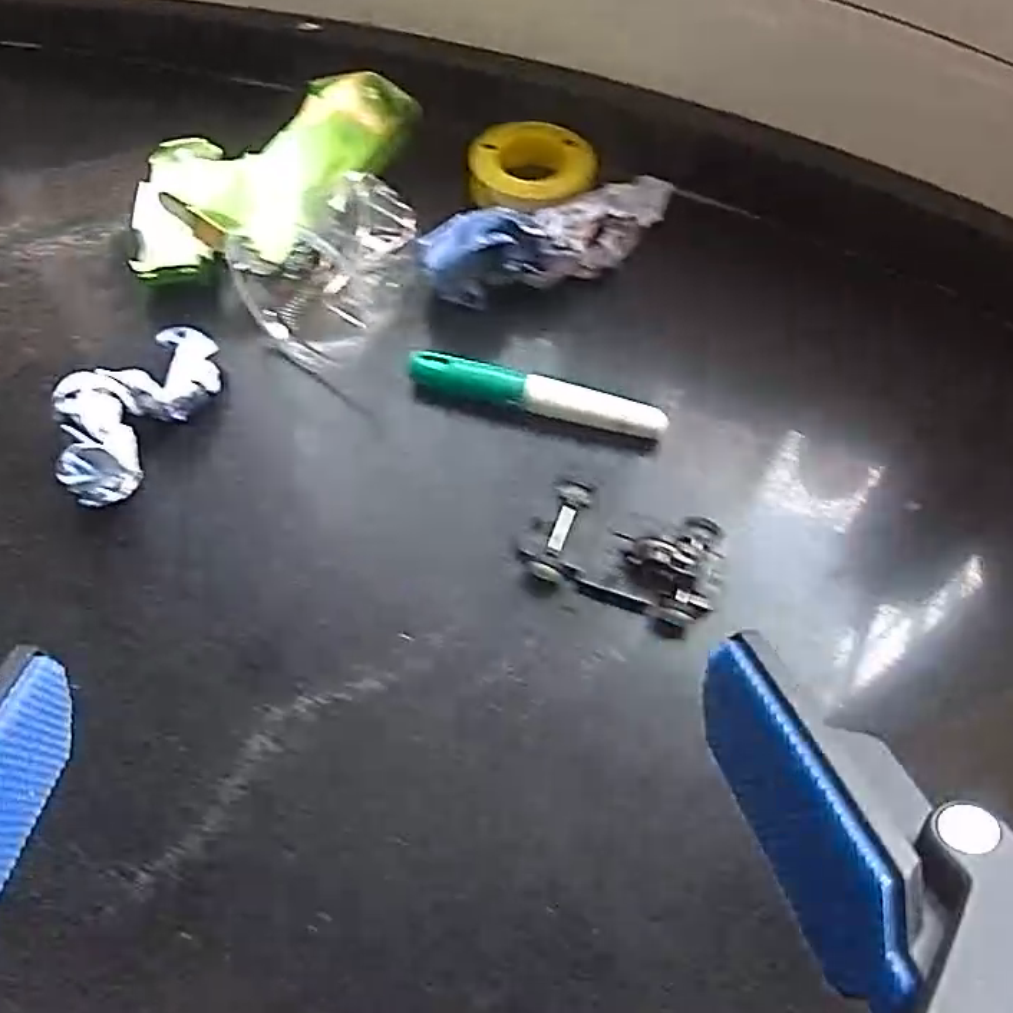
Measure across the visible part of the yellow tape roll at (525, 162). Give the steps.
True size ≈ 5.9 cm
Edge pixels: (468, 164), (596, 164)
Apparent size = 596 − 468 = 128 px
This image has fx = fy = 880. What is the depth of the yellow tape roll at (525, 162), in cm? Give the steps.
Distance from the camera = focal length × true size / apparent size = 880 × 5.9 / 128 = 40.6 cm
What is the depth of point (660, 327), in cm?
35.5
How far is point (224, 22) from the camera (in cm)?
45.8
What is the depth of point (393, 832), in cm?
25.4
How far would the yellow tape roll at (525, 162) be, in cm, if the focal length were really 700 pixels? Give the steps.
Distance from the camera = focal length × true size / apparent size = 700 × 5.9 / 128 = 32.3 cm
